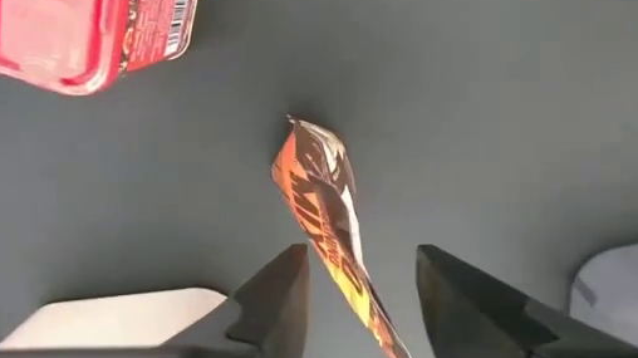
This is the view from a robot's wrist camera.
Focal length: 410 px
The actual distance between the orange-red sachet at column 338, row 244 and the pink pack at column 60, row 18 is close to 9.3 cm.
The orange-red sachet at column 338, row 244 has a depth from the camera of 12.4 cm.
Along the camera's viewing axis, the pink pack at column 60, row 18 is 9.9 cm out.
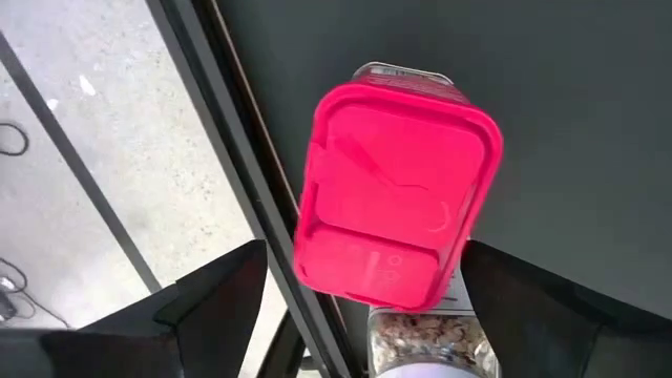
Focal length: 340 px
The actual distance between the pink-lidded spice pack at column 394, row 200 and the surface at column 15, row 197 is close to 180.6 cm.
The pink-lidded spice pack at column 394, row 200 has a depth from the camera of 8.5 cm.
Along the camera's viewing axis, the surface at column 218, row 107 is 15.5 cm out.
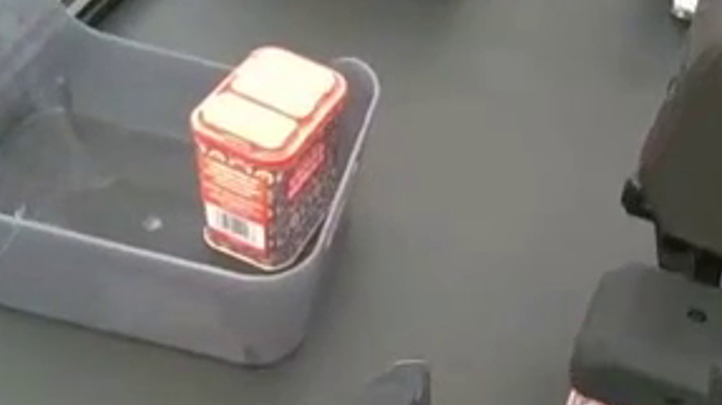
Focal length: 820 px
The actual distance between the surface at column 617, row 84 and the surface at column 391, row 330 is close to 25.2 cm.
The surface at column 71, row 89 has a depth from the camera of 46.4 cm.
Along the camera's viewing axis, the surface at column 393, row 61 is 53.2 cm out.
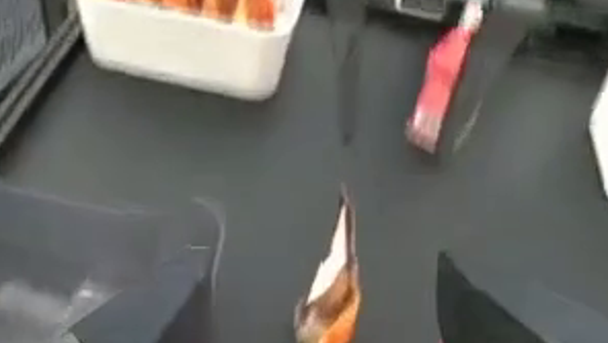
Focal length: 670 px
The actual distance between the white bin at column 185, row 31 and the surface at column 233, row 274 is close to 20.8 cm.
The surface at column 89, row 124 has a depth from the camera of 55.6 cm.
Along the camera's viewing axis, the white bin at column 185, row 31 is 55.0 cm out.
